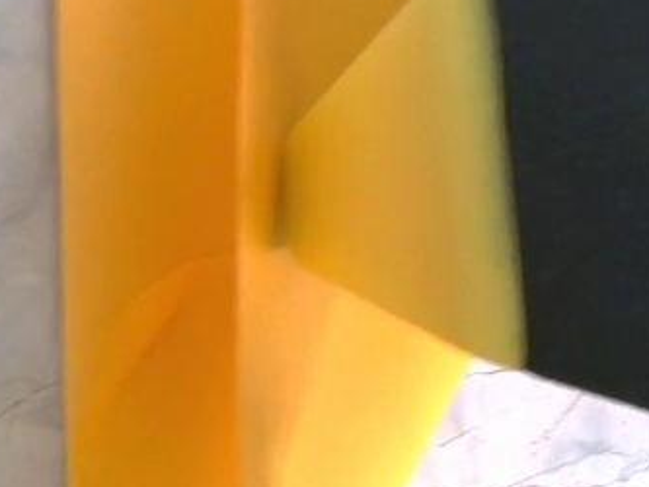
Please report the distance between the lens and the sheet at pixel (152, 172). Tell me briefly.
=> Roughly 10.5cm from the viewpoint.
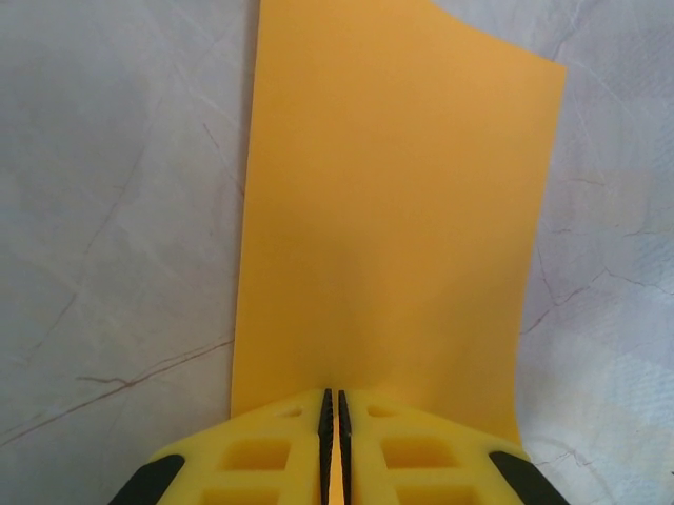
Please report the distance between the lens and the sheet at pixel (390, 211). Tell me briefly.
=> Roughly 9.1cm from the viewpoint.
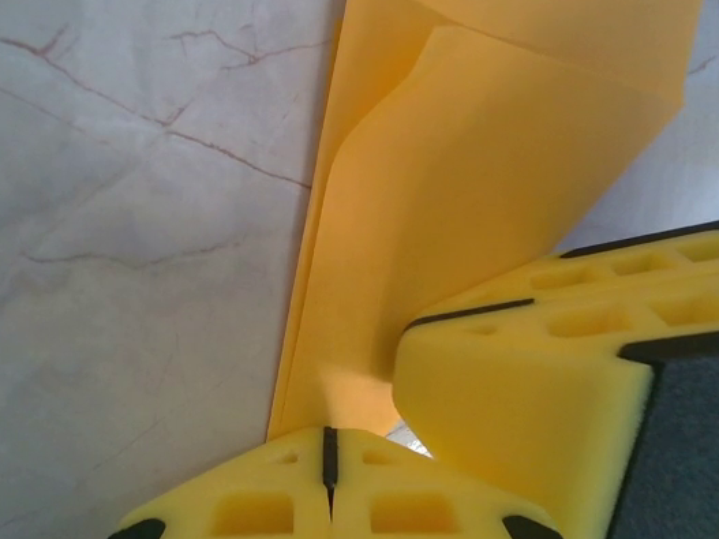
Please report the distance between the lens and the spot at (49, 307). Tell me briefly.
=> Roughly 6.0cm from the viewpoint.
